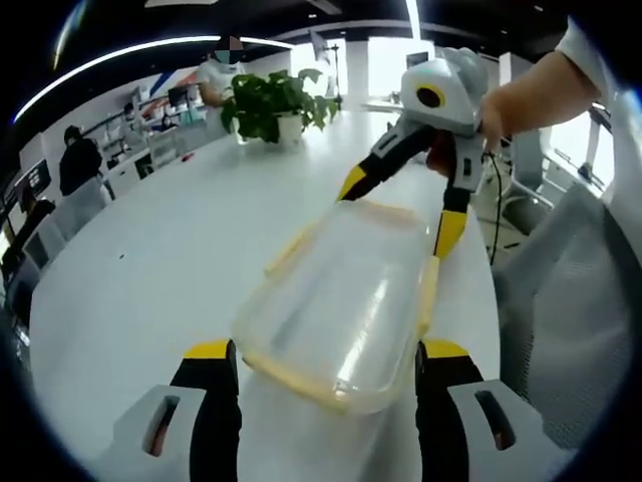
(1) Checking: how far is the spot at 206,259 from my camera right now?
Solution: roughly 26.4 cm
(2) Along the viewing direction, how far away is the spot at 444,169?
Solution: roughly 21.1 cm
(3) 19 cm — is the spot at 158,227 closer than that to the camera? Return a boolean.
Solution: false
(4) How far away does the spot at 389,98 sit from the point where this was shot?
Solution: roughly 346.2 cm
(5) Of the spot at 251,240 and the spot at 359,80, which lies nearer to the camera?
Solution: the spot at 251,240
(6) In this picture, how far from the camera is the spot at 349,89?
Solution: roughly 453.6 cm
